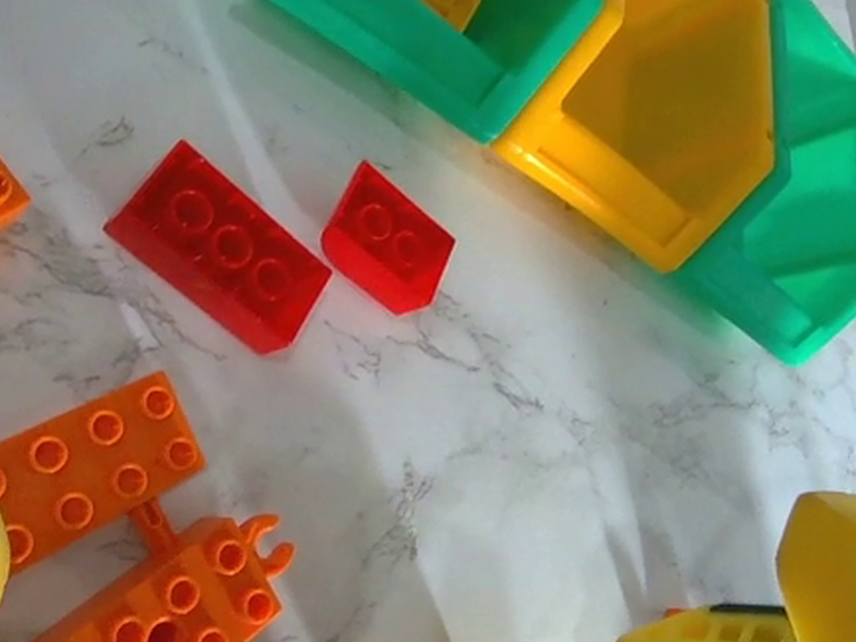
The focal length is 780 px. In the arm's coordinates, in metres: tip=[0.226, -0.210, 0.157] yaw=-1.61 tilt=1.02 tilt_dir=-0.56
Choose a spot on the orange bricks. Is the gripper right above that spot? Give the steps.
Orange bricks: at (72, 469)
Going straight down, the gripper lands at: (56, 525)
Gap right in the picture ~ 0.001 m
Gap up in the picture ~ 0.014 m
Picture right, in the arm's axes = (cos(yaw), sin(yaw)) = (cos(-1.61), sin(-1.61)) = (-0.039, -0.999)
Picture up, in the arm's axes = (-sin(yaw), cos(yaw)) = (0.999, -0.039)
Move = gap right * picture right + gap up * picture up = 0.001 * (-0.039, -0.999) + 0.014 * (0.999, -0.039) = (0.014, -0.002) m
Target = tip + move = (0.226, -0.210) + (0.014, -0.002) = (0.240, -0.212) m
Length of the move = sqrt(0.014**2 + (-0.002)**2) = 0.014 m
Lined up (within 0.02 m)? 0.014 < 0.02, so yes
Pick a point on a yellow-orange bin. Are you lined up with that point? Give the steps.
Yellow-orange bin: at (683, 74)
Going straight down, the gripper lands at: (56, 525)
Gap right in the picture ~ 0.277 m
Gap up in the picture ~ 0.234 m
Picture right, in the arm's axes = (cos(yaw), sin(yaw)) = (cos(-1.61), sin(-1.61)) = (-0.039, -0.999)
Picture up, in the arm's axes = (-sin(yaw), cos(yaw)) = (0.999, -0.039)
Move = gap right * picture right + gap up * picture up = 0.277 * (-0.039, -0.999) + 0.234 * (0.999, -0.039) = (0.223, -0.286) m
Target = tip + move = (0.226, -0.210) + (0.223, -0.286) = (0.449, -0.496) m
Length of the move = sqrt(0.223**2 + (-0.286)**2) = 0.363 m
Lined up (within 0.02 m)? 0.363 >= 0.02, so no
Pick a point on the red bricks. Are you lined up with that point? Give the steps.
Red bricks: at (218, 241)
Going straight down, the gripper lands at: (56, 525)
Gap right in the picture ~ 0.034 m
Gap up in the picture ~ 0.083 m
Picture right, in the arm's axes = (cos(yaw), sin(yaw)) = (cos(-1.61), sin(-1.61)) = (-0.039, -0.999)
Picture up, in the arm's axes = (-sin(yaw), cos(yaw)) = (0.999, -0.039)
Move = gap right * picture right + gap up * picture up = 0.034 * (-0.039, -0.999) + 0.083 * (0.999, -0.039) = (0.082, -0.037) m
Target = tip + move = (0.226, -0.210) + (0.082, -0.037) = (0.308, -0.247) m
Length of the move = sqrt(0.082**2 + (-0.037)**2) = 0.090 m
Lined up (within 0.02 m)? 0.090 >= 0.02, so no
